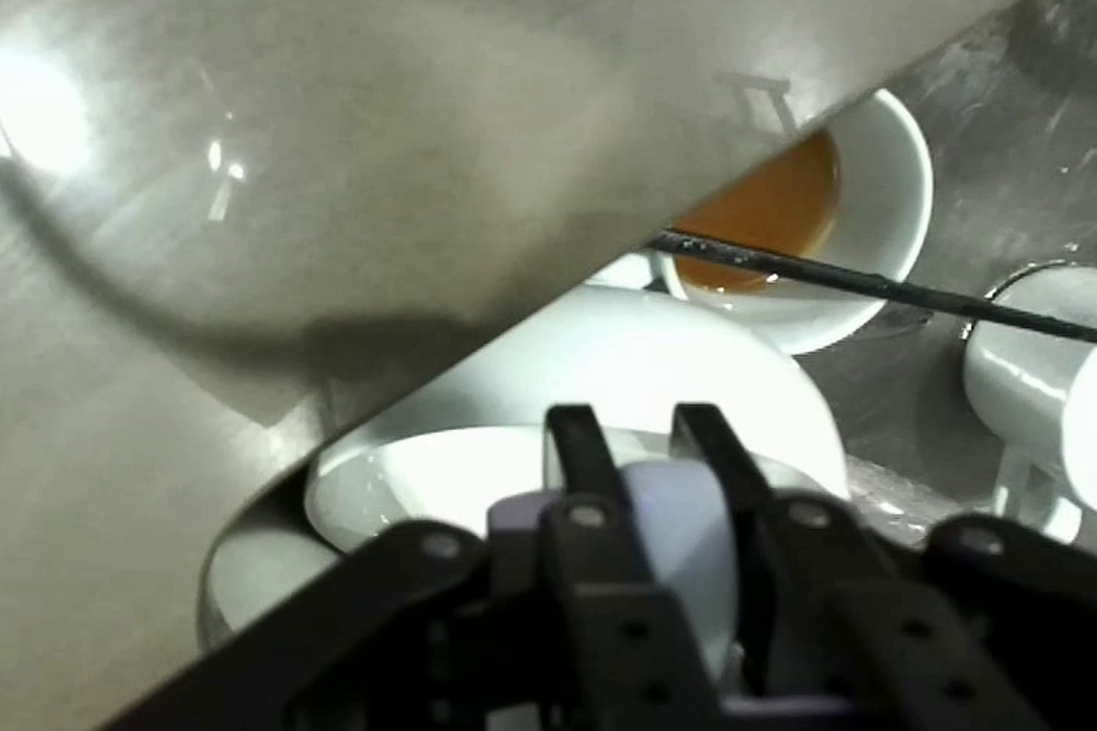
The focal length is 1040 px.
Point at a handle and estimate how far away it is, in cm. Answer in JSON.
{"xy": [1036, 495], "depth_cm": 40.0}
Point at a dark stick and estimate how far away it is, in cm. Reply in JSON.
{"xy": [741, 255], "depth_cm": 30.7}
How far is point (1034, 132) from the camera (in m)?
0.40
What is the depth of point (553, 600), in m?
0.11
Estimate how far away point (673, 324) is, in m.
0.27
